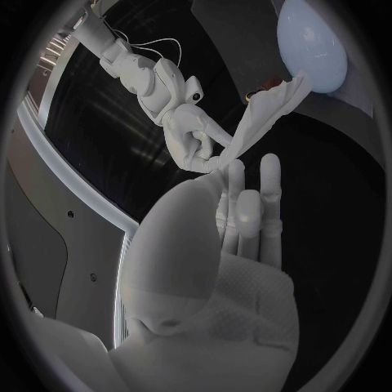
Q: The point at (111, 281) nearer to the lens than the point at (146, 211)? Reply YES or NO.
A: YES.
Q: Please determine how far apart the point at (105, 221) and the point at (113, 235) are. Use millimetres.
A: 160 mm.
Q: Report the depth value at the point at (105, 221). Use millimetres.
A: 1036 mm.
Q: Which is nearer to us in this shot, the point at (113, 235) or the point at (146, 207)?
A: The point at (113, 235).
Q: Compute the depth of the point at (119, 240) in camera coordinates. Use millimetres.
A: 1096 mm.
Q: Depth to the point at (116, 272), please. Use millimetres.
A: 899 mm.
